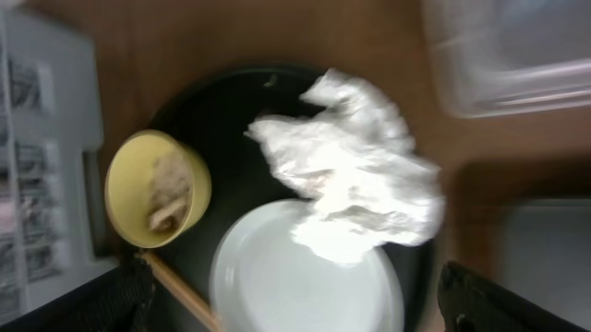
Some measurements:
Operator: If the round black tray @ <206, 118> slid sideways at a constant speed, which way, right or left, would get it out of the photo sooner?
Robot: left
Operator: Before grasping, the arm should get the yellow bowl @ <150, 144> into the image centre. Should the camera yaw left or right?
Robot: left
